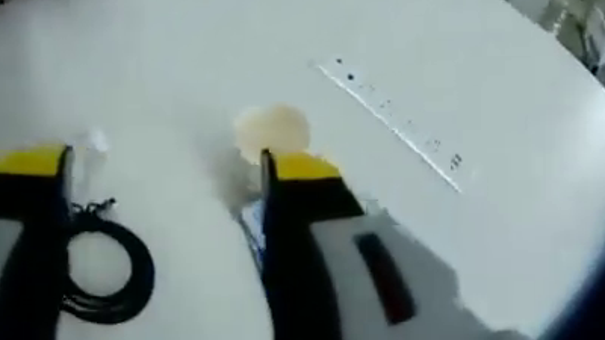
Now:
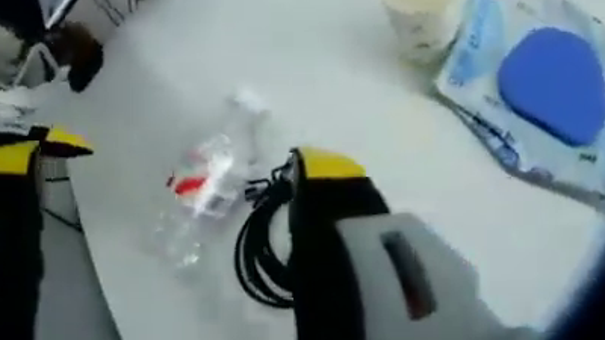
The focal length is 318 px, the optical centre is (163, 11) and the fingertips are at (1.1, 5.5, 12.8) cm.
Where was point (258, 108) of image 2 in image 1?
[100, 150]
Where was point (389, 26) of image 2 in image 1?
[233, 153]
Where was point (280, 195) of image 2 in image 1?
[85, 225]
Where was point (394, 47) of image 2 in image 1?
[228, 169]
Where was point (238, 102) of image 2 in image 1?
[87, 132]
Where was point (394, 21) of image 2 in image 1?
[234, 157]
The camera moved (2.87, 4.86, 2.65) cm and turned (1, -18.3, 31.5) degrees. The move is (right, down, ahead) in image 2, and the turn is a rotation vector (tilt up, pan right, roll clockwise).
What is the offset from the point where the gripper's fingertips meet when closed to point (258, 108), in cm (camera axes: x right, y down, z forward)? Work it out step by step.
Same point in image 1: (100, 150)
Lens distortion: too large to triangulate
Depth ≈ 26.2 cm
Right of the camera ≈ 8.4 cm
Down from the camera ≈ 8.6 cm
Offset = (right, down, depth) - fingertips = (8.4, 8.6, 26.2) - (1.1, 5.5, 12.8) = (7.3, 3.1, 13.4) cm
Would closing now pinch that exact spot? no
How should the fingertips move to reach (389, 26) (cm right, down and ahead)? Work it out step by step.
Same point in image 1: (233, 153)
Lens distortion: too large to triangulate
Depth ≈ 23.7 cm
Right of the camera ≈ 20.7 cm
Down from the camera ≈ 1.4 cm
Offset = (right, down, depth) - fingertips = (20.7, 1.4, 23.7) - (1.1, 5.5, 12.8) = (19.6, -4.1, 10.9) cm
Would closing now pinch that exact spot? no
